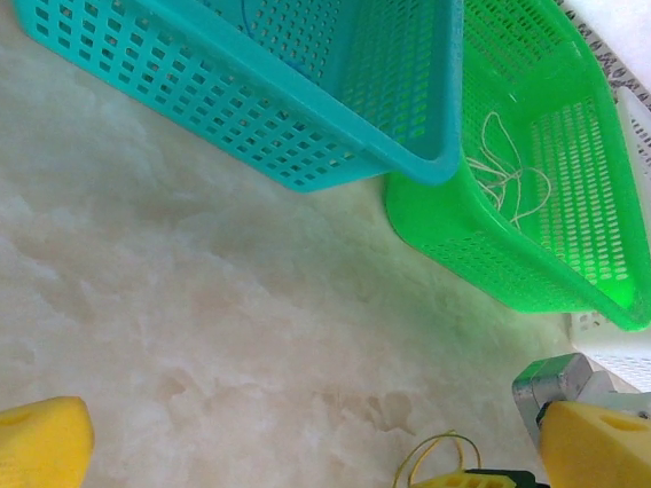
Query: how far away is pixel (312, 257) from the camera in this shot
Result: ~11.9 in.
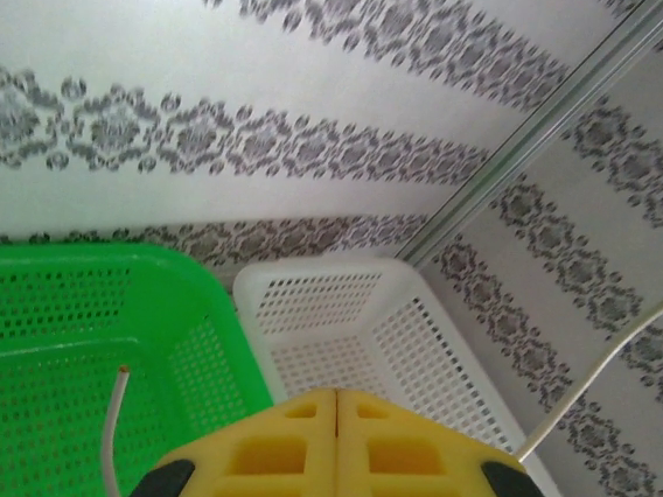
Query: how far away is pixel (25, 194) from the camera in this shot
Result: ~11.9 in.
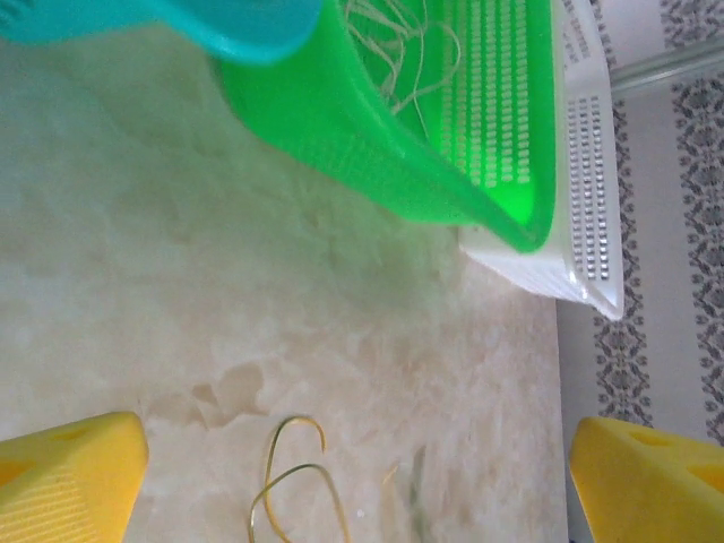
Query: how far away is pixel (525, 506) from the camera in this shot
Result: ~19.8 in.
